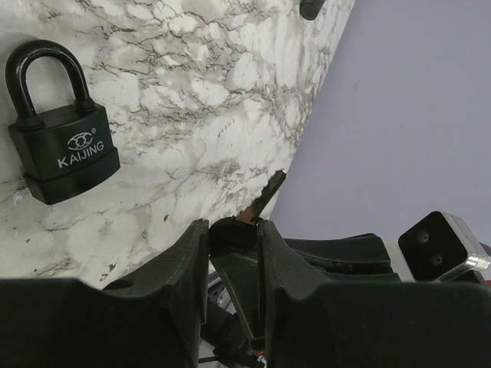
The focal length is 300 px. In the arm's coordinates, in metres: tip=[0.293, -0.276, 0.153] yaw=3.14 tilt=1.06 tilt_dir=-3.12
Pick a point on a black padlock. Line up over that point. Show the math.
Black padlock: pixel (67, 151)
Going straight down, the gripper lands at: (81, 153)
Error right in the image ≈ -0.007 m
Error up in the image ≈ 0.006 m
Image right, in the arm's axes = (cos(yaw), sin(yaw)) = (cos(3.14), sin(3.14)) = (-1.000, 0.002)
Image up, in the arm's axes = (-sin(yaw), cos(yaw)) = (-0.002, -1.000)
Move = error right × image right + error up × image up = -0.007 × (-1.000, 0.002) + 0.006 × (-0.002, -1.000) = (0.007, -0.006) m
Goal = tip + move = (0.293, -0.276) + (0.007, -0.006) = (0.300, -0.282) m
Length of the move = √(0.007² + (-0.006)²) = 0.009 m
Lined up before the move (within 0.02 m)? 0.009 < 0.02, so yes
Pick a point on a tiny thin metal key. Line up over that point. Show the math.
Tiny thin metal key: pixel (249, 216)
Going straight down, the gripper lands at: (81, 153)
Error right in the image ≈ 0.003 m
Error up in the image ≈ 0.008 m (measured in the arm's xy plane; from this camera angle, the point appears below the landing spot)
Image right, in the arm's axes = (cos(yaw), sin(yaw)) = (cos(3.14), sin(3.14)) = (-1.000, 0.002)
Image up, in the arm's axes = (-sin(yaw), cos(yaw)) = (-0.002, -1.000)
Move = error right × image right + error up × image up = 0.003 × (-1.000, 0.002) + 0.008 × (-0.002, -1.000) = (-0.003, -0.008) m
Goal = tip + move = (0.293, -0.276) + (-0.003, -0.008) = (0.290, -0.284) m
Length of the move = √((-0.003)² + (-0.008)²) = 0.009 m
Lined up before the move (within 0.02 m)? 0.009 < 0.02, so yes
